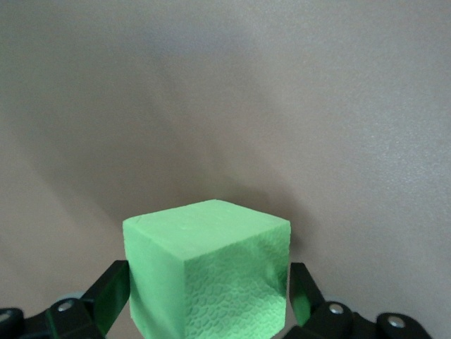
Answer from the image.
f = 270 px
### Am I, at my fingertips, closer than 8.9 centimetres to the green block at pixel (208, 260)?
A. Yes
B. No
A.

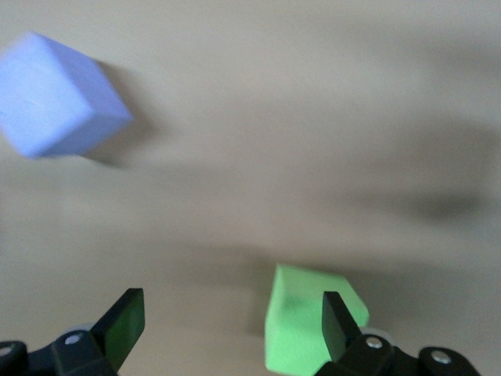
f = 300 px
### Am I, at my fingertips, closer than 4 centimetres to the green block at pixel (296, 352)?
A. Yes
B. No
B.

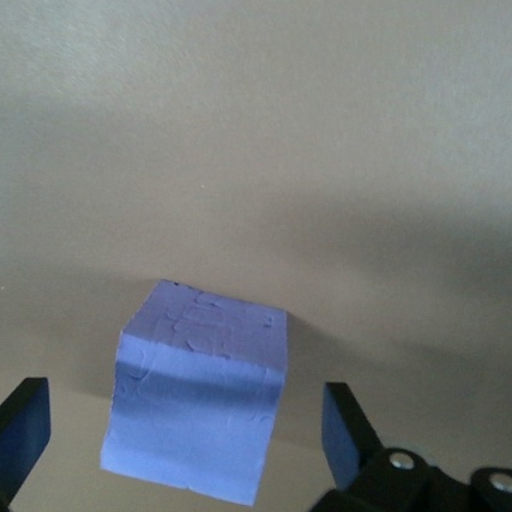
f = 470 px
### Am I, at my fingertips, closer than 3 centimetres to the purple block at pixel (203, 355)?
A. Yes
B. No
A.

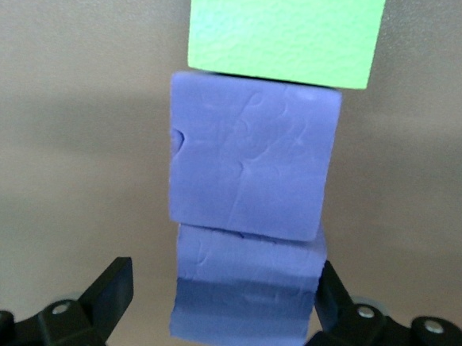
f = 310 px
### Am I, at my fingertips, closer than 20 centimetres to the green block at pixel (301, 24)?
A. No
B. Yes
B.

